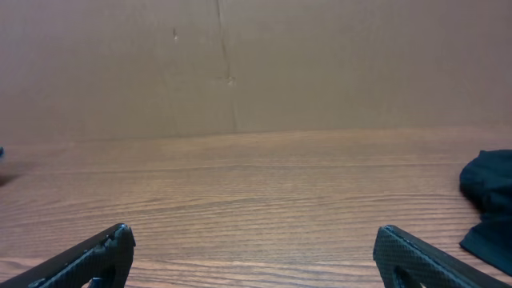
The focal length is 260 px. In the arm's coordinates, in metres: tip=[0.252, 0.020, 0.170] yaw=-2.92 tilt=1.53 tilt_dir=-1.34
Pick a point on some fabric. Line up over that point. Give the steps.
Fabric: at (486, 174)
Spot straight below the gripper: below the image
Offset right in the image ≈ 0.310 m
Offset up in the image ≈ 0.237 m
Image right, in the arm's axes = (cos(yaw), sin(yaw)) = (cos(-2.92), sin(-2.92)) = (-0.976, -0.220)
Image up, in the arm's axes = (-sin(yaw), cos(yaw)) = (0.220, -0.976)
Move = offset right * image right + offset up * image up = 0.310 * (-0.976, -0.220) + 0.237 * (0.220, -0.976) = (-0.250, -0.300) m
New position = tip + move = (0.252, 0.020) + (-0.250, -0.300) = (0.002, -0.280) m
Distance to move = sqrt((-0.250)^2 + (-0.300)^2) = 0.391 m
Lined up before moving (within 0.02 m)? 0.391 >= 0.02, so no
